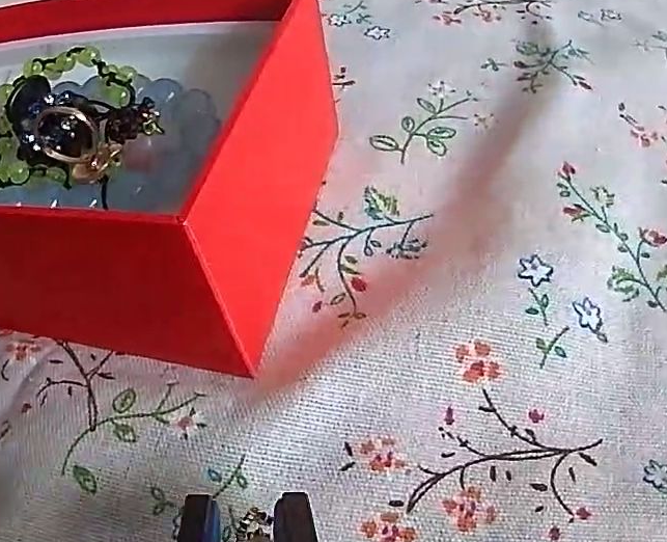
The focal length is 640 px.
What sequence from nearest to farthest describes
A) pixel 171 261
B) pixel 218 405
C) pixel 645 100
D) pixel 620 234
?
pixel 171 261 → pixel 218 405 → pixel 620 234 → pixel 645 100

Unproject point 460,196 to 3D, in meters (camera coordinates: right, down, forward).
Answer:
(0.038, -0.022, 0.187)

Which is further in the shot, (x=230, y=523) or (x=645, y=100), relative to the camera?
(x=645, y=100)

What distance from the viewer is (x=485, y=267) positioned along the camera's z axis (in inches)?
6.49

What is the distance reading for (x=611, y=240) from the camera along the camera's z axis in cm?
17.2

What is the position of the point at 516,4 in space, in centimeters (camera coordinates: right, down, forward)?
(8.1, -11.6, 25.4)

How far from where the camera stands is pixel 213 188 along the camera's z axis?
0.117 metres

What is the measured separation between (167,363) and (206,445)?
0.093 feet

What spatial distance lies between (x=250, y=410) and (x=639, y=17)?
0.247 metres

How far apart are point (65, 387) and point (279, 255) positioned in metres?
0.064

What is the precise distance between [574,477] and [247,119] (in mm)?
106

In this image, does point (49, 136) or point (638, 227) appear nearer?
point (49, 136)

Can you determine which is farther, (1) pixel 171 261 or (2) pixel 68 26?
(2) pixel 68 26

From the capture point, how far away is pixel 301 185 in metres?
0.170

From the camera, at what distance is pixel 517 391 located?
0.147 metres

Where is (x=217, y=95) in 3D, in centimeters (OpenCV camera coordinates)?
(-2.8, -4.5, 15.7)

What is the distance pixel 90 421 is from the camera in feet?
0.465

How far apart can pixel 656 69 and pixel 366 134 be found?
123mm

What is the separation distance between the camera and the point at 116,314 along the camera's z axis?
0.143 metres

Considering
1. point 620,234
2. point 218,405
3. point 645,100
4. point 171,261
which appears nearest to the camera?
point 171,261

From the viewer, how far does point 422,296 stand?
0.160 metres

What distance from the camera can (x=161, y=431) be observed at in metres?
0.140

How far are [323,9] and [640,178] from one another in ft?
0.464
